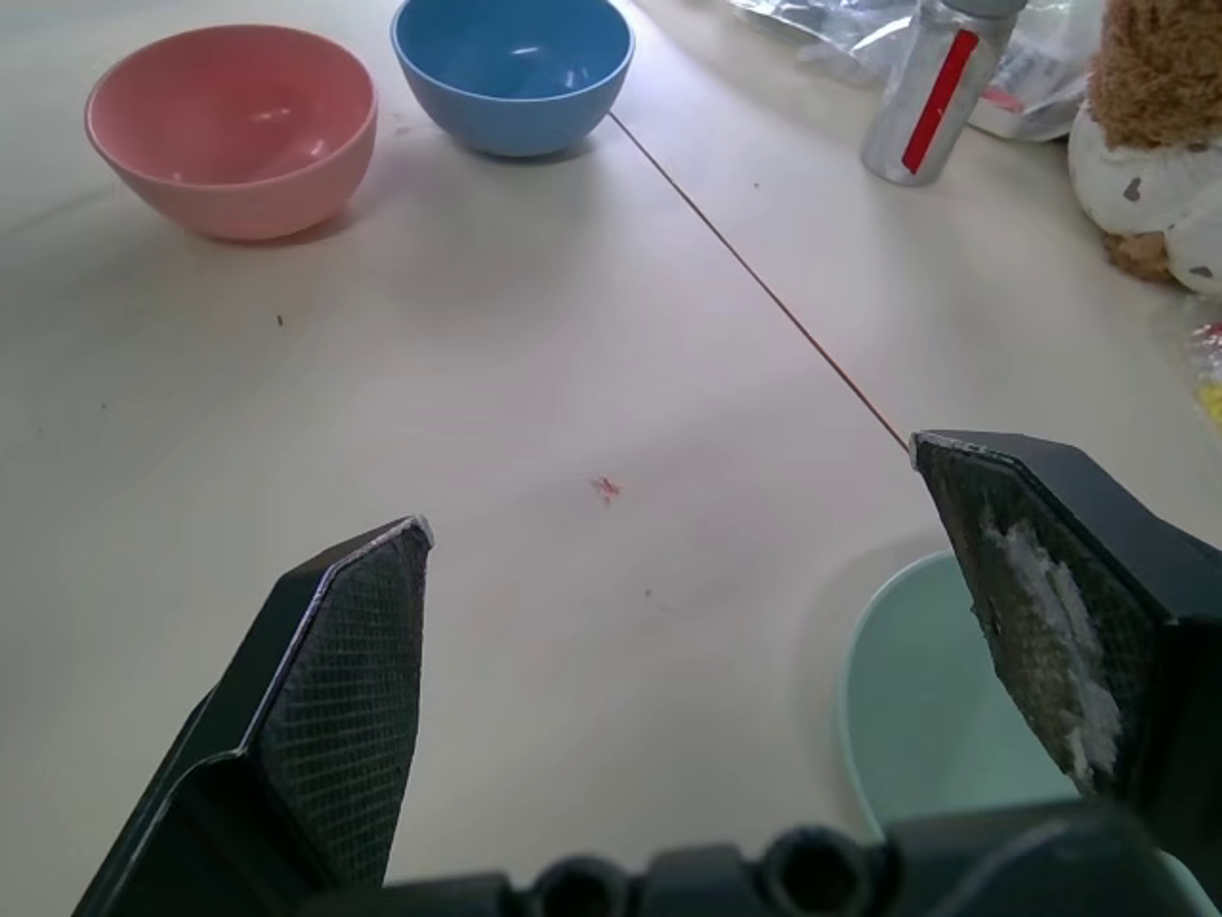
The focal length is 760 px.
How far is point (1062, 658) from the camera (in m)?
0.071
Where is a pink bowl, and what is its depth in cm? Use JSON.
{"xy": [228, 128], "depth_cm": 39.0}
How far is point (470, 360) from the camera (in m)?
0.330
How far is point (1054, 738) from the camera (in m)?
0.074
